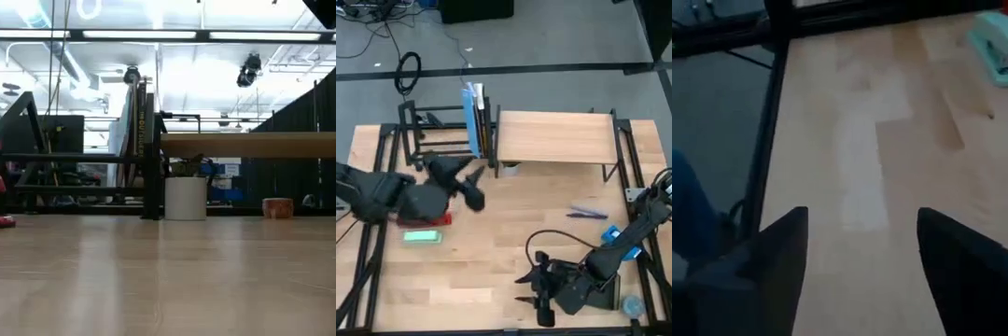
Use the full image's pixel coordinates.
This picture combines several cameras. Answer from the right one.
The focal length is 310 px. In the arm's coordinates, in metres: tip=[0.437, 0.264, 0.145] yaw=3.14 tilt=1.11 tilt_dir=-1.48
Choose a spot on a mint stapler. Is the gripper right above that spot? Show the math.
Mint stapler: pixel (1003, 42)
Spot straight below the gripper: (886, 331)
Error right in the picture ≈ 0.165 m
Error up in the picture ≈ 0.270 m
Picture right, in the arm's axes = (cos(yaw), sin(yaw)) = (cos(3.14), sin(3.14)) = (-1.000, 0.002)
Picture up, in the arm's axes = (-sin(yaw), cos(yaw)) = (-0.002, -1.000)
Move = error right × picture right + error up × picture up = 0.165 × (-1.000, 0.002) + 0.270 × (-0.002, -1.000) = (-0.166, -0.270) m
New position = tip + move = (0.437, 0.264) + (-0.166, -0.270) = (0.271, -0.006) m
Distance to move = √((-0.166)² + (-0.270)²) = 0.317 m
Lined up (within 0.02 m)? 0.317 ≥ 0.02, so no
